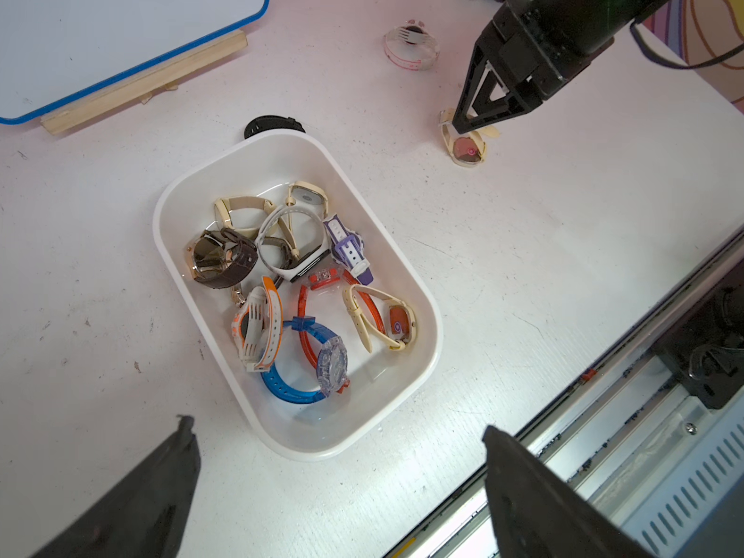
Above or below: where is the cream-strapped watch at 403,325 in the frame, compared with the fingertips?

The cream-strapped watch at 403,325 appears above the fingertips in the frame.

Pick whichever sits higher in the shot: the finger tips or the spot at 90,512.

In the shot, the finger tips appear higher than the spot at 90,512.

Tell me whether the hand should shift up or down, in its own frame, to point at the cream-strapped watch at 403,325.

For pointing at the cream-strapped watch at 403,325, the required vertical shift in the gripper's own frame is down.

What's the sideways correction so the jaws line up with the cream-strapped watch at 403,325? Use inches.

The sideways correction needed to align the end effector with the cream-strapped watch at 403,325 is 2.4in right.

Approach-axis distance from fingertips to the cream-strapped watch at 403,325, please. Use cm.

The forward offset of the cream-strapped watch at 403,325 from the gripper's fingertips along the tool axis is 17.4cm.

